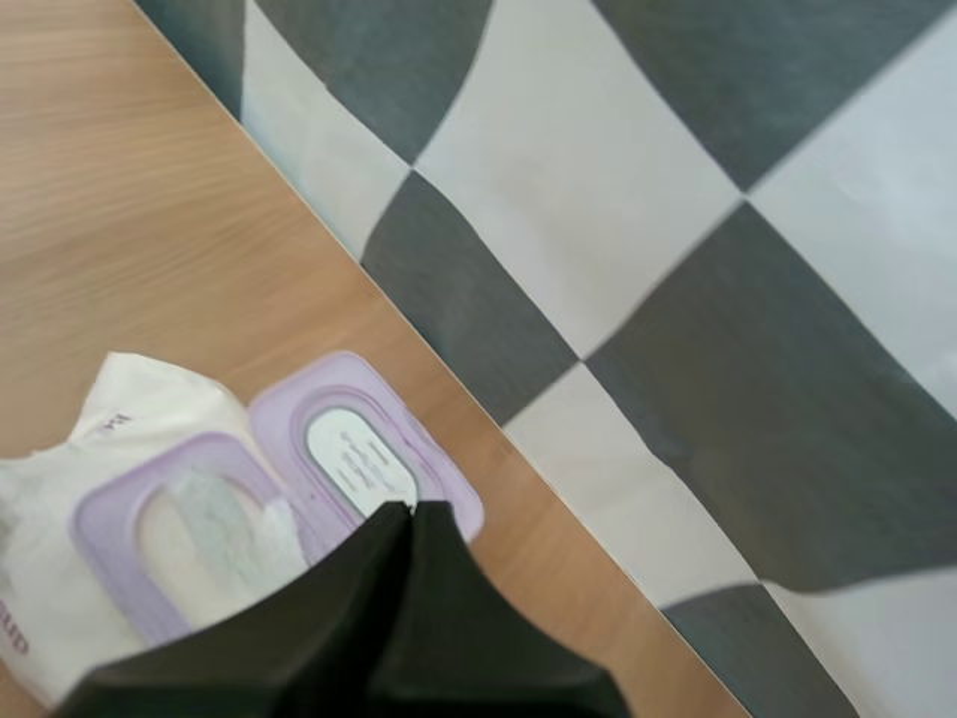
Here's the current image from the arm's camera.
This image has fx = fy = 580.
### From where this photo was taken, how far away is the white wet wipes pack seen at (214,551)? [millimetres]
205 millimetres

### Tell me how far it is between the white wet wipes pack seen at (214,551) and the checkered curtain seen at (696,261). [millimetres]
215 millimetres

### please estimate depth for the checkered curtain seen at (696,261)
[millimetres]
237 millimetres

